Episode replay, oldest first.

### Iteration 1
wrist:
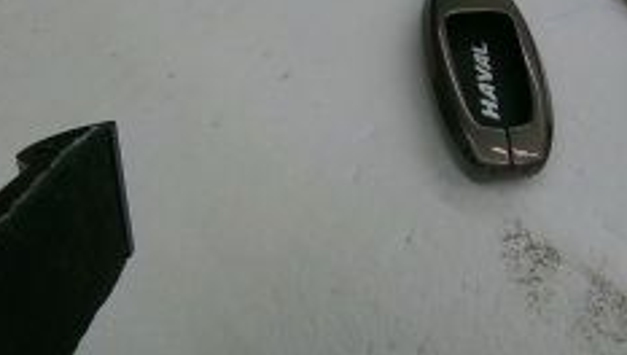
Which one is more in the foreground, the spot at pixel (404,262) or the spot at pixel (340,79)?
spot at pixel (404,262)
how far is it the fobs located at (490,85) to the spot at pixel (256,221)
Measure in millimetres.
89
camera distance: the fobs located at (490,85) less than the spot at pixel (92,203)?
No

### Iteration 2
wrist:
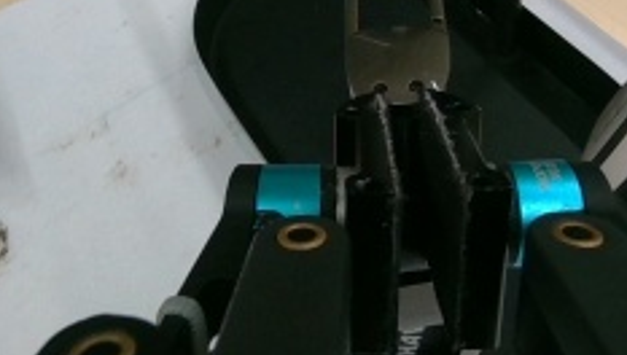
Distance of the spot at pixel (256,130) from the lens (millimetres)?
315

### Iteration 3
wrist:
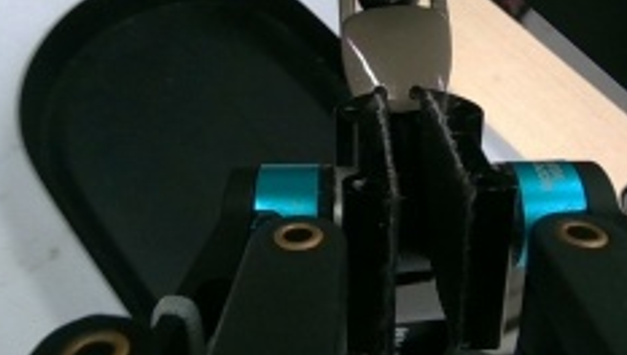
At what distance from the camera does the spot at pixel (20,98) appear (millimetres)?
281

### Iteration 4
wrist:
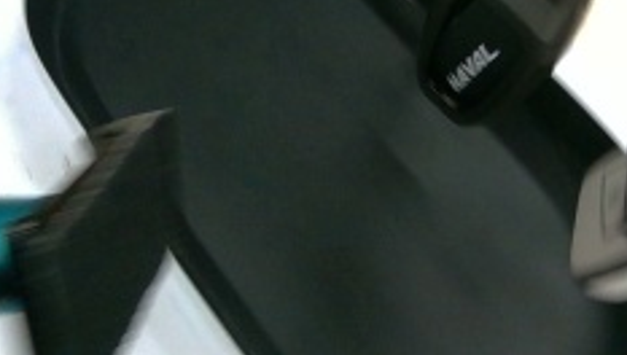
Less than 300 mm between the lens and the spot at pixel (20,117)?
Yes
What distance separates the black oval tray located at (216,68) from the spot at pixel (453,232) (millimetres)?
121
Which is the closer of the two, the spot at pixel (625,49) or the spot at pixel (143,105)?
spot at pixel (143,105)
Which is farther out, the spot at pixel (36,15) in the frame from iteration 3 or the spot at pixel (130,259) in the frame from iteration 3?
spot at pixel (36,15) in the frame from iteration 3
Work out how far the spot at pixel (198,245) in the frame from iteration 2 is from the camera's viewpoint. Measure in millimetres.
296
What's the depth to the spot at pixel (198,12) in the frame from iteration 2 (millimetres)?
333
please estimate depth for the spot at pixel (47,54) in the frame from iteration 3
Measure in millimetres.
297
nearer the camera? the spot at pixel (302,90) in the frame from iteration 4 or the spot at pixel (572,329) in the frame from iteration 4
spot at pixel (572,329) in the frame from iteration 4
